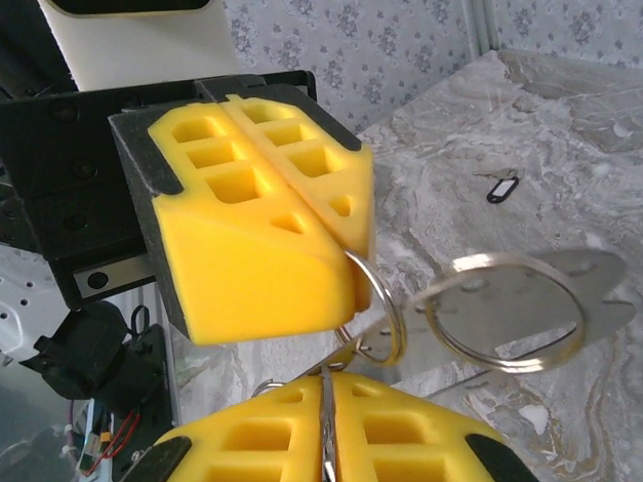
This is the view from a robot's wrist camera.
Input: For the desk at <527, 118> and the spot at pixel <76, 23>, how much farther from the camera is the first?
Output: 44.9 centimeters
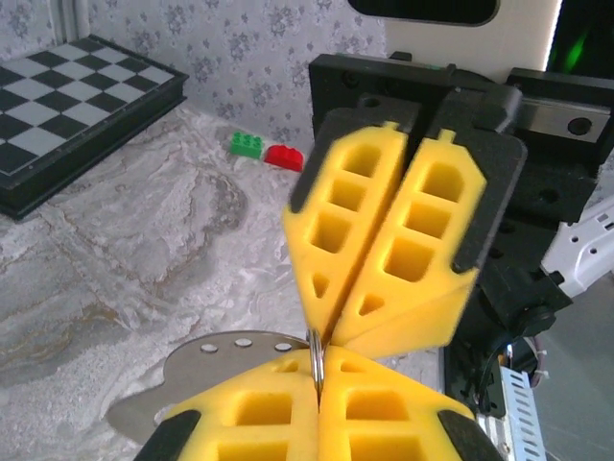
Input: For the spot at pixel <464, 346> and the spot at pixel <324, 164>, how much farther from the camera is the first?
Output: 34.6 centimeters
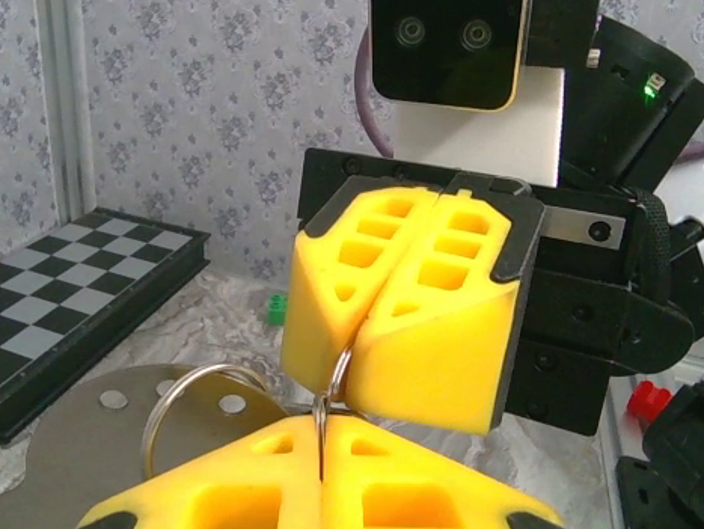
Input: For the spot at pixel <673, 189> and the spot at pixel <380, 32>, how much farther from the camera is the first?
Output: 12.7 centimeters
